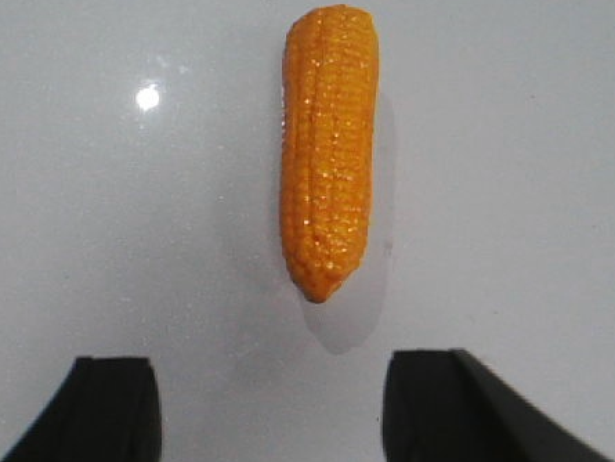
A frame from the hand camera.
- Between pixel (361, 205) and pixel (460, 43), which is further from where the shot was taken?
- pixel (460, 43)
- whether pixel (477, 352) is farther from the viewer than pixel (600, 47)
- nope
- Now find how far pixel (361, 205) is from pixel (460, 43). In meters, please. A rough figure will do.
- 0.12 meters
